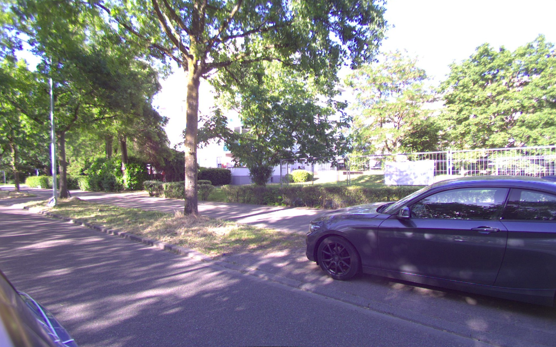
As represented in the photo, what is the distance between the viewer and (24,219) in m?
11.6

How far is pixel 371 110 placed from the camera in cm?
2553

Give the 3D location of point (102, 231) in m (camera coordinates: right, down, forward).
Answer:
(-4.96, 1.67, 8.36)

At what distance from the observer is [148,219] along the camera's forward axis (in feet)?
31.3

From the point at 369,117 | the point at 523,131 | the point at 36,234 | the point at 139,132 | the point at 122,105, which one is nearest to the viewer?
the point at 36,234

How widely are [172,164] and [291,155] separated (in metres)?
12.0

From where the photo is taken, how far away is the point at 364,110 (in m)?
27.3

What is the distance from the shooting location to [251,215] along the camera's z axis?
10.2 meters

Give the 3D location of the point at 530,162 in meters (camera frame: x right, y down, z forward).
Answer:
(16.33, -0.65, 18.36)

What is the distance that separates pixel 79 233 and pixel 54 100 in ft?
37.9

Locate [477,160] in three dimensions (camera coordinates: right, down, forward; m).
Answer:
(14.04, -0.79, 19.89)

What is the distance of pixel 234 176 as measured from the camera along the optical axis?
1227 inches

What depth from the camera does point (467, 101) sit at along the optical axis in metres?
21.0

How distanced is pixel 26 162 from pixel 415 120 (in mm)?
75232

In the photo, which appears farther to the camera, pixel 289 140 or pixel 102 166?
pixel 102 166

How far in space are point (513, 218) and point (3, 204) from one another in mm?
26105

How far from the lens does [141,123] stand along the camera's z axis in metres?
23.6

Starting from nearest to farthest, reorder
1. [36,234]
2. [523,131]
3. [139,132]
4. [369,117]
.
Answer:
[36,234] → [523,131] → [139,132] → [369,117]

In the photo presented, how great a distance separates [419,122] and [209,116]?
51.9 ft

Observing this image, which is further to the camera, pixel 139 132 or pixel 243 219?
pixel 139 132

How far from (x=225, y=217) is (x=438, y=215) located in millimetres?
7792

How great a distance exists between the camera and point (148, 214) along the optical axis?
1092 cm

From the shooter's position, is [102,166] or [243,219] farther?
[102,166]
